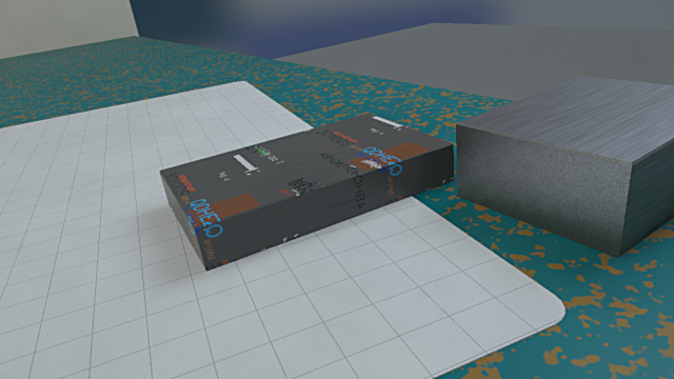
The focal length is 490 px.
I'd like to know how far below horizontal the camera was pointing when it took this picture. 25°.
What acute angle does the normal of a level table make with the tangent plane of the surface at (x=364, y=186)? 0°.
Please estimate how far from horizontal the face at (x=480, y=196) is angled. 90°.
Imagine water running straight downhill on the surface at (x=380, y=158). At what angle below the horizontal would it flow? 0°.
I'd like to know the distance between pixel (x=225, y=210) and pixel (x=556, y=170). 14 centimetres.
